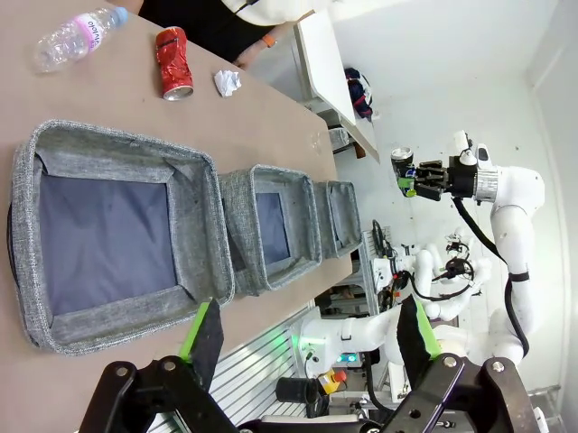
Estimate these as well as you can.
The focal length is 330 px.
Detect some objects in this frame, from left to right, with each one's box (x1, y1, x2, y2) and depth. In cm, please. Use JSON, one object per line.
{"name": "gray fabric basket", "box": [9, 120, 234, 355], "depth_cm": 48.2}
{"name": "clear plastic bottle", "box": [34, 7, 127, 72], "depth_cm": 29.9}
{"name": "crushed red can", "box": [155, 27, 193, 101], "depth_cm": 46.5}
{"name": "crumpled white paper", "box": [214, 70, 241, 97], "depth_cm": 62.7}
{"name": "gray fabric basket", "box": [219, 165, 322, 296], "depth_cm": 53.4}
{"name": "white table", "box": [295, 11, 379, 162], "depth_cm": 139.8}
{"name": "gray fabric basket", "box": [314, 181, 361, 259], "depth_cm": 112.1}
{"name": "dark backpack", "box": [344, 68, 373, 121], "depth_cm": 241.2}

